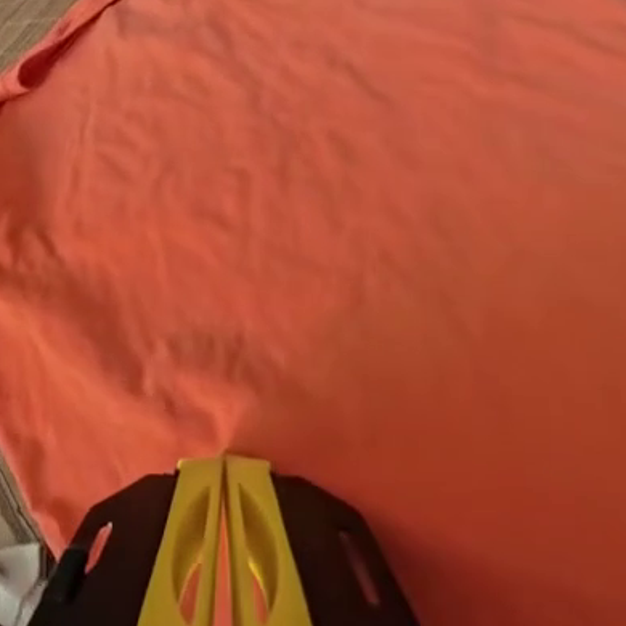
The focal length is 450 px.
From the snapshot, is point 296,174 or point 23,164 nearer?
point 296,174

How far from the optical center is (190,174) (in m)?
0.291

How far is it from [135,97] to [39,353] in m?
0.225

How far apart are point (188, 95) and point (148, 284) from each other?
0.525 ft

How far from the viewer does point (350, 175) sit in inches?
9.79

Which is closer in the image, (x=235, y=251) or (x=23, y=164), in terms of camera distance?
(x=235, y=251)

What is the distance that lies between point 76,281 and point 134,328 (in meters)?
0.071

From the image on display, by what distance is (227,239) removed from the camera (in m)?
0.259

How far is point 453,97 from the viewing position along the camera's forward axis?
251mm

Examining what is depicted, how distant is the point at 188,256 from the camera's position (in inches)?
10.40

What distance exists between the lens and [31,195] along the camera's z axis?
13.67 inches

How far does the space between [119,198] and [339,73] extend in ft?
0.551

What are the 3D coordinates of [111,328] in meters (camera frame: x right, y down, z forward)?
(-0.120, 0.004, 0.259)

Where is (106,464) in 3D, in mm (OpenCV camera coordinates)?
(-114, 80, 223)

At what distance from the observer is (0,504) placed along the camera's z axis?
24.9cm

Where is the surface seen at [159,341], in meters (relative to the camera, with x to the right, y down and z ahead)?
(-0.083, 0.013, 0.241)

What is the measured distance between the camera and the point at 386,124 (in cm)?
25.7

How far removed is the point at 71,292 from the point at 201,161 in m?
0.122

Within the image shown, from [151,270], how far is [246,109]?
0.126m

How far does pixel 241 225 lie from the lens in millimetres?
259
